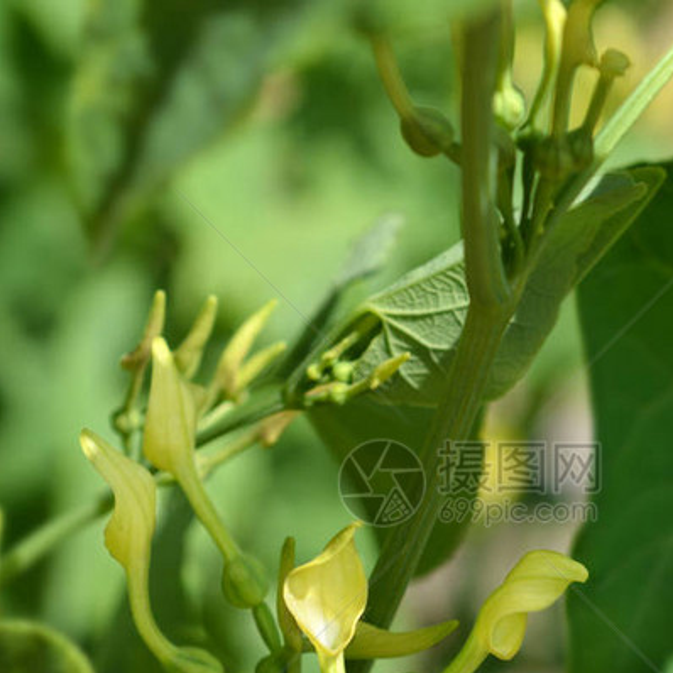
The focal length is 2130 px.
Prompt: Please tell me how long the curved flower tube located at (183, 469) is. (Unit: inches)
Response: 1.0 in or so.

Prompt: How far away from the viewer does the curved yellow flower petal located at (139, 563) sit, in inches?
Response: It's 7.6 in away.

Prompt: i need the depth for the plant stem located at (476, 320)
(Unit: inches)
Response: About 7.3 in.

